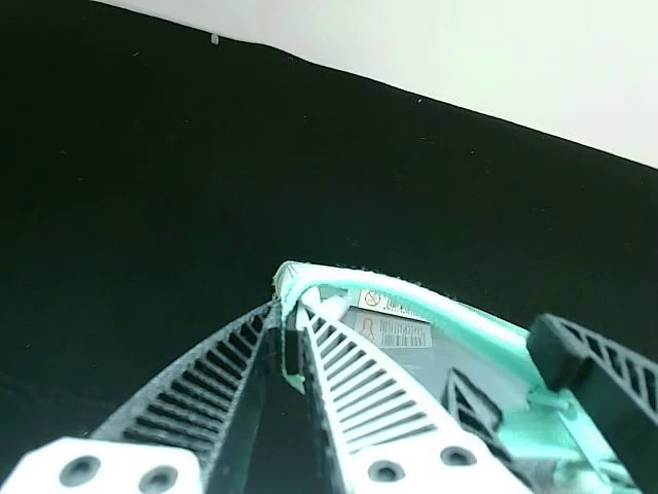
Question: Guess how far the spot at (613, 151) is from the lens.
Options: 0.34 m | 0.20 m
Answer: 0.34 m

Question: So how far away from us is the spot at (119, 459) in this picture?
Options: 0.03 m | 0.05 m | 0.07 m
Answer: 0.07 m

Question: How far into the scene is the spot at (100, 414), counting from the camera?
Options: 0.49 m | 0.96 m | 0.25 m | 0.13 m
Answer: 0.25 m

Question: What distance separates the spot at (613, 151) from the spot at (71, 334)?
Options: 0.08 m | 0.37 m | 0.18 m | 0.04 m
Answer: 0.37 m

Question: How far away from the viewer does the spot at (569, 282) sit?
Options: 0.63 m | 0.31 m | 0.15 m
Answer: 0.31 m

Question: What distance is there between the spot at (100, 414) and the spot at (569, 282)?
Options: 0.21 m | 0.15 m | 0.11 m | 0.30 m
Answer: 0.30 m

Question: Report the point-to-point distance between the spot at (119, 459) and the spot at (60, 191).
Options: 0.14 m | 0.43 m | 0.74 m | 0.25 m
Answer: 0.25 m

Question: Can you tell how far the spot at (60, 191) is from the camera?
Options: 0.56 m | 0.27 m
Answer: 0.27 m

